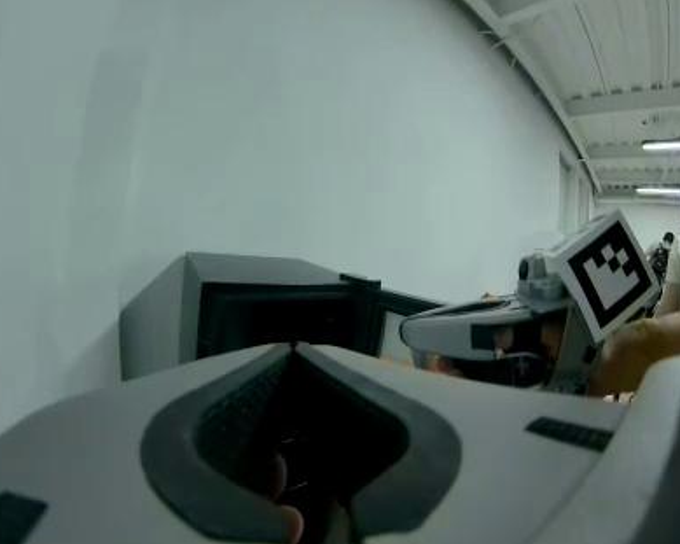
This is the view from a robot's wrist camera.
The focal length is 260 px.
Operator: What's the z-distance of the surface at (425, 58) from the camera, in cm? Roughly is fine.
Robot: 109 cm, roughly.
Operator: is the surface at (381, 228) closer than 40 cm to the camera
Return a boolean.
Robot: false
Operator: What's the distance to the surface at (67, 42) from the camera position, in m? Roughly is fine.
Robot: Close to 0.28 m.
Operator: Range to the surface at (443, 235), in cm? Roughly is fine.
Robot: 137 cm from the camera.
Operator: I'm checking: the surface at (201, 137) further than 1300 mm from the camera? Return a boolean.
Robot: false
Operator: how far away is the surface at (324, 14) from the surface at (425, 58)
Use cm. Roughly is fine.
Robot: Somewhere around 63 cm.
